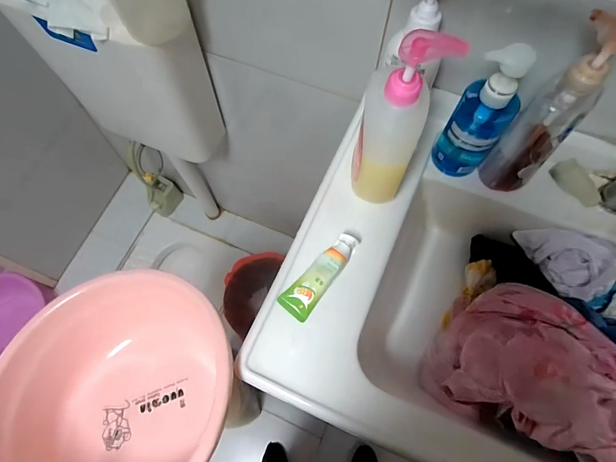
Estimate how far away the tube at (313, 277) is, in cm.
50.2
